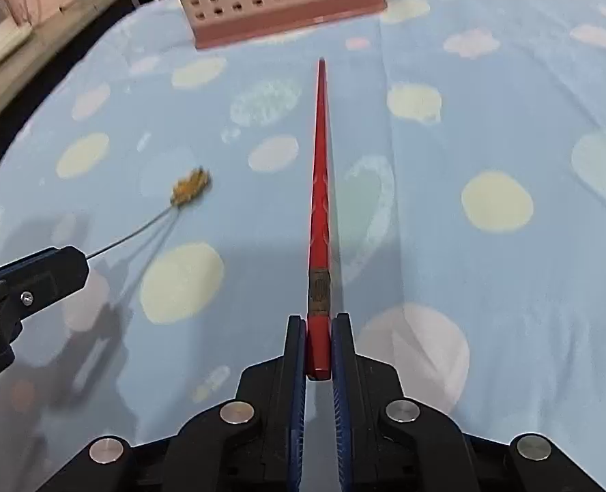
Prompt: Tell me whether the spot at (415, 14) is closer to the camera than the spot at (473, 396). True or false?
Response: false

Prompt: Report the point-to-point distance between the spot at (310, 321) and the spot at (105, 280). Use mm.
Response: 144

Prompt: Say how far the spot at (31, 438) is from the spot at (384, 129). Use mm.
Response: 256

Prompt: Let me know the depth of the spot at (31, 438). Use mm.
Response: 168

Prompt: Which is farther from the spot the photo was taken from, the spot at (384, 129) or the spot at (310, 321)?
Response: spot at (384, 129)

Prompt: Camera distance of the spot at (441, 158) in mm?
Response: 205

